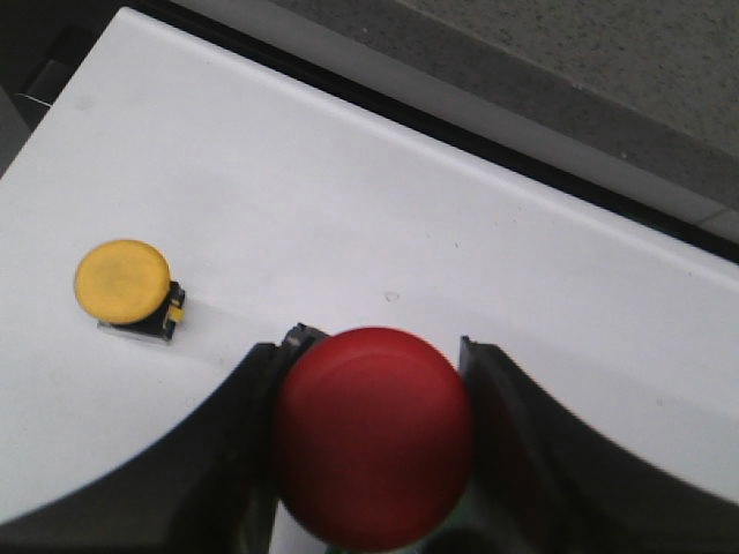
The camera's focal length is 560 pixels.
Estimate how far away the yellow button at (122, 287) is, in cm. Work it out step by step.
Actual size ≈ 3.6 cm
Endpoints: (122, 240), (122, 323)
Size in the image = 323 − 240 = 83 px
Distance = focal length × actual size ÷ size in the image = 560 × 3.6 ÷ 83 = 24.3 cm
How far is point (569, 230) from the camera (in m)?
0.38
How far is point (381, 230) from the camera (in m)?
0.35
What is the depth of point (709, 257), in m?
0.40
